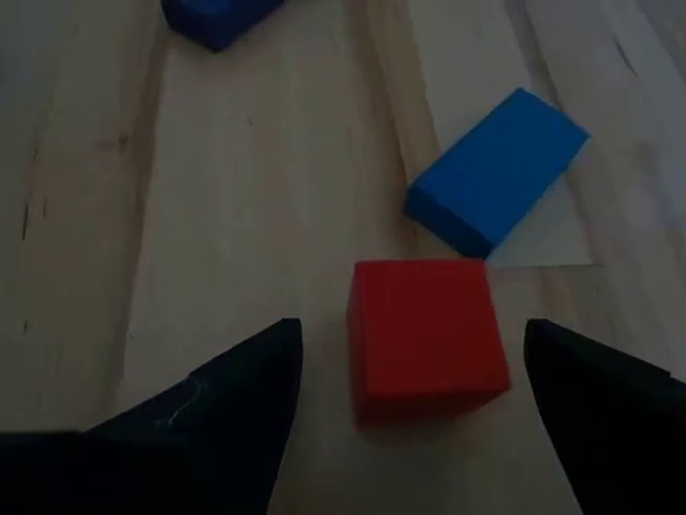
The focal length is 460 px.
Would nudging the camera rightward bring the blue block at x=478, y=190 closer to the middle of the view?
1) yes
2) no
1

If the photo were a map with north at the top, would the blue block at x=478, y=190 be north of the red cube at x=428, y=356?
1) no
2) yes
2

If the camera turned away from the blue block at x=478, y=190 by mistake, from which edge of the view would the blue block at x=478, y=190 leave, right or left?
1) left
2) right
2

